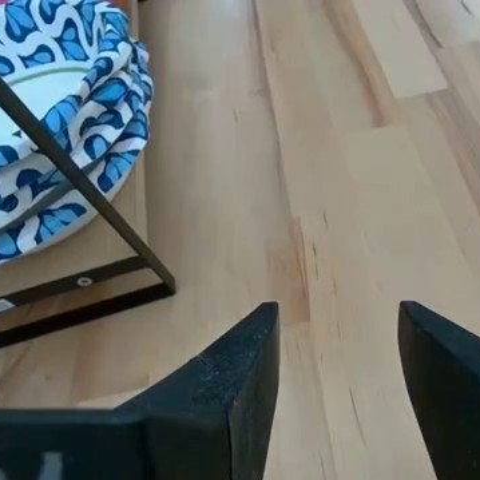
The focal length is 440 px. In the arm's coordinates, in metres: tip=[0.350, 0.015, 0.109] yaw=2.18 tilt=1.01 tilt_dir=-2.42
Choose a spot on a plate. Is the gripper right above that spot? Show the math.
Plate: pixel (52, 42)
Going straight down, the gripper lands at: (367, 431)
Gap right in the picture ≈ -0.175 m
Gap up in the picture ≈ 0.214 m
Picture right, in the arm's axes = (cos(yaw), sin(yaw)) = (cos(2.18), sin(2.18)) = (-0.572, 0.820)
Picture up, in the arm's axes = (-sin(yaw), cos(yaw)) = (-0.820, -0.572)
Move = gap right × picture right + gap up × picture up = -0.175 × (-0.572, 0.820) + 0.214 × (-0.820, -0.572) = (-0.075, -0.266) m
Goal = tip + move = (0.350, 0.015) + (-0.075, -0.266) = (0.275, -0.251) m
Length of the move = √((-0.075)² + (-0.266)²) = 0.276 m
Lined up (within 0.02 m)? 0.276 ≥ 0.02, so no
